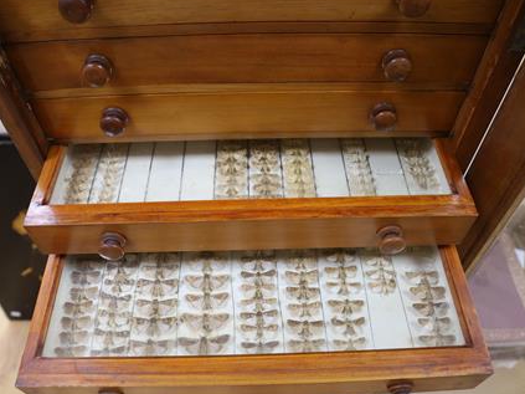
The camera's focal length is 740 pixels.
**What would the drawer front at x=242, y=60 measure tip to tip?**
42.6 centimetres.

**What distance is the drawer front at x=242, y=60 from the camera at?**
67.4 centimetres.

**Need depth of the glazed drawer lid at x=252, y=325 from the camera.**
73.3 centimetres.

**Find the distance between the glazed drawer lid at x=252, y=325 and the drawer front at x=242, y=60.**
25.7 centimetres.

